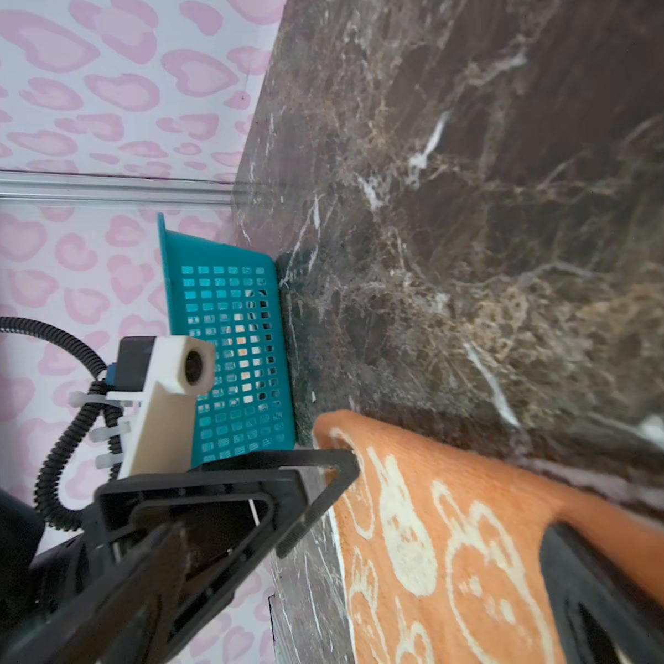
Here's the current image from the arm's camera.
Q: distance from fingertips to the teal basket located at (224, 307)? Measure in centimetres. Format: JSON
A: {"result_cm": 29.3}
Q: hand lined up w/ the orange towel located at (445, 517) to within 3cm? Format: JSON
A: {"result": false}
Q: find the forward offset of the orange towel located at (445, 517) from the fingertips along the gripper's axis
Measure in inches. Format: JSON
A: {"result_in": 1.6}
